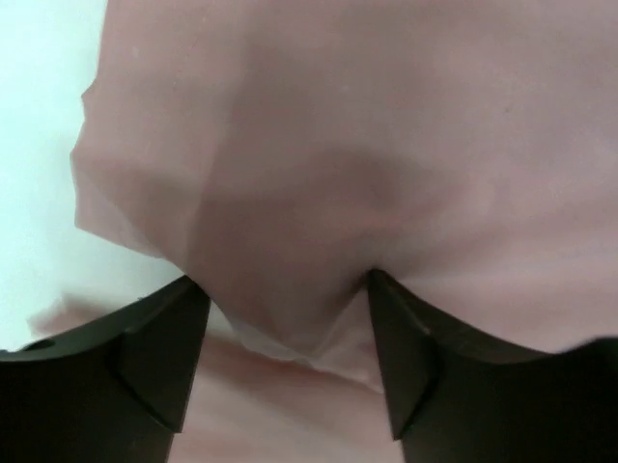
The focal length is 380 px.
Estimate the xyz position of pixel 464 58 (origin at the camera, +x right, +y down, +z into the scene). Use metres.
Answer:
(0.046, -0.050, 0.106)

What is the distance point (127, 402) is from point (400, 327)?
0.068 m

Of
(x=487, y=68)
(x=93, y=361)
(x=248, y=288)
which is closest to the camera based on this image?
(x=93, y=361)

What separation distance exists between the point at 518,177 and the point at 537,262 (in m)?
0.035

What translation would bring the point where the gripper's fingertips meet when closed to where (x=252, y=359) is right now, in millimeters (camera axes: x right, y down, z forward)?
(-18, 43, 33)

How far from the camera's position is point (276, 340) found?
0.158 meters

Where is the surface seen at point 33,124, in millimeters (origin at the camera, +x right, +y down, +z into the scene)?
(-100, -41, 139)

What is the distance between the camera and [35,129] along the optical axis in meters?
0.140

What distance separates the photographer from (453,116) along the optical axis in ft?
0.376

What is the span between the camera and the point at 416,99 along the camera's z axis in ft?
0.374

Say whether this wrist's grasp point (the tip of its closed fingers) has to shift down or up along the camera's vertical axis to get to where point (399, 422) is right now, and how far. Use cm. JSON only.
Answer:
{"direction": "down", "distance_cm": 3.4}

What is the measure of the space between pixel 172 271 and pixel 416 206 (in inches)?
4.20

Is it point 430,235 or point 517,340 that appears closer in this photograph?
point 430,235

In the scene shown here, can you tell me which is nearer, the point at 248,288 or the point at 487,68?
the point at 487,68

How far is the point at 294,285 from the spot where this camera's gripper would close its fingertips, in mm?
4

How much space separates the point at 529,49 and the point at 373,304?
0.092 meters

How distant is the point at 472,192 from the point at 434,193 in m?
0.012

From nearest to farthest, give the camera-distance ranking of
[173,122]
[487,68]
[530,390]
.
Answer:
[530,390] → [487,68] → [173,122]

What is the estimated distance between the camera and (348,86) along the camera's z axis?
115mm

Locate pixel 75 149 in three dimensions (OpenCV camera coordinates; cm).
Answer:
(-8.3, -3.2, 13.9)

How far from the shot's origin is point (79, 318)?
19.5cm

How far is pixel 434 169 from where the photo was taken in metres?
0.122

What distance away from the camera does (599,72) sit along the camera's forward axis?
4.02 inches

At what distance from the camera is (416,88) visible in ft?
0.369

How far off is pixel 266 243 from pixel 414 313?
6.5cm

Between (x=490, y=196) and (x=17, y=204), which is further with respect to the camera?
(x=17, y=204)

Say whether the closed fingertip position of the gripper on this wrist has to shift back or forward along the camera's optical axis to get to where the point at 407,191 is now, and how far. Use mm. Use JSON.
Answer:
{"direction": "back", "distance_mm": 23}
